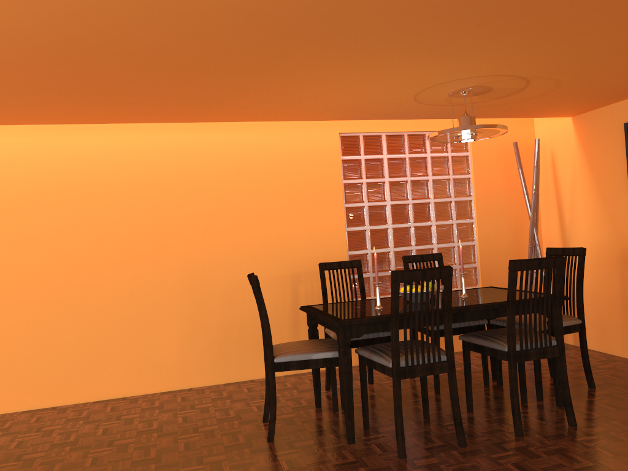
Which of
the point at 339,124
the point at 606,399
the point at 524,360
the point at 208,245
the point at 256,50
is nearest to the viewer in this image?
the point at 256,50

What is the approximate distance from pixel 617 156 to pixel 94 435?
364 centimetres

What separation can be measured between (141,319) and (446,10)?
2719 millimetres

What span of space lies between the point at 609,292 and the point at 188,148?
3.08m

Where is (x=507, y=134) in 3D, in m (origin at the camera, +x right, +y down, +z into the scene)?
(1.55, -0.81, 4.36)

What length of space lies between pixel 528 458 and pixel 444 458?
0.33 metres

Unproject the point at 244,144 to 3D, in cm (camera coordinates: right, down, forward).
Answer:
(-49, -64, 382)

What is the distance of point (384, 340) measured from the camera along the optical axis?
310 centimetres

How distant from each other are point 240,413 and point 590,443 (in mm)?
1771

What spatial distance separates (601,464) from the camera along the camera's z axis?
213 centimetres

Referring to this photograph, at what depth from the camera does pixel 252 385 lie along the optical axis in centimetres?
365

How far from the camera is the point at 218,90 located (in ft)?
8.72

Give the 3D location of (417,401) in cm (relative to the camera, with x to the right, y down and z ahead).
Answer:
(59, 94, 307)

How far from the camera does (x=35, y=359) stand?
345 centimetres

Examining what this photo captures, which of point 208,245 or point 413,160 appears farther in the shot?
point 413,160

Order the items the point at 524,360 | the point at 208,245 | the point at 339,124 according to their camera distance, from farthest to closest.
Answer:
1. the point at 339,124
2. the point at 208,245
3. the point at 524,360

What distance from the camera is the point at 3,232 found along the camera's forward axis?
11.2 ft

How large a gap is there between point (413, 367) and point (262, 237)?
176cm

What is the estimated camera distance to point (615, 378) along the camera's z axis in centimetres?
325

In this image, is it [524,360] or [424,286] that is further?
[424,286]

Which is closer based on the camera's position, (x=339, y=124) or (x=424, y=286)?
(x=424, y=286)

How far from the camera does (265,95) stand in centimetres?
282

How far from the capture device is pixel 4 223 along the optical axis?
3421 millimetres
